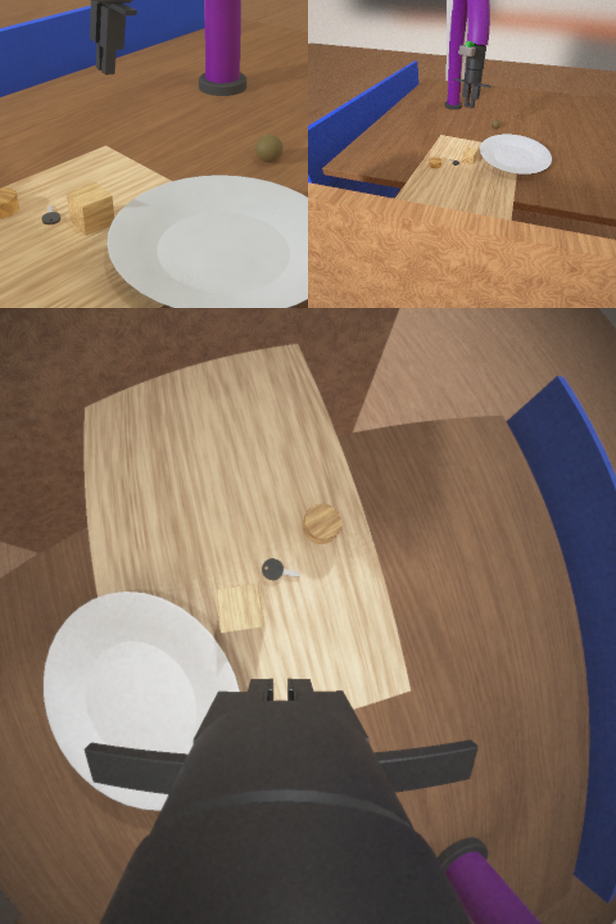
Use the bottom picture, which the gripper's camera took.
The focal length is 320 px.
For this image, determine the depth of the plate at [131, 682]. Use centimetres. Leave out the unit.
32
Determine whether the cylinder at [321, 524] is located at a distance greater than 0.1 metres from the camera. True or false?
True
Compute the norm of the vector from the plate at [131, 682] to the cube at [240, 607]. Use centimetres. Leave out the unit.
16
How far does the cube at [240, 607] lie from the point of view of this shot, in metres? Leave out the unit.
0.30
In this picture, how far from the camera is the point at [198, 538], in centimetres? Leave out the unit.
33
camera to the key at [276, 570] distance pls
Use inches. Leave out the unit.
13
